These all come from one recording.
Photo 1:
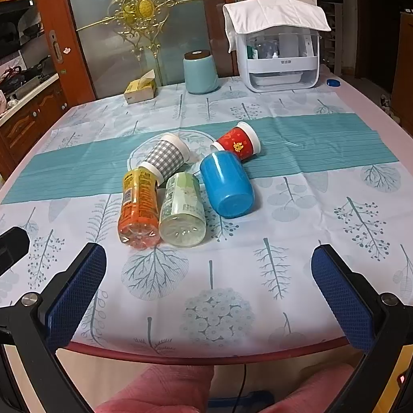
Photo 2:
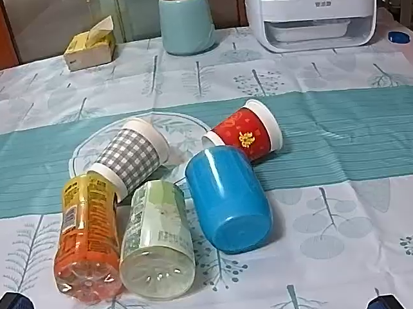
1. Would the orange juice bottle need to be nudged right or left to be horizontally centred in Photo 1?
right
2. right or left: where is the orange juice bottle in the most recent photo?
left
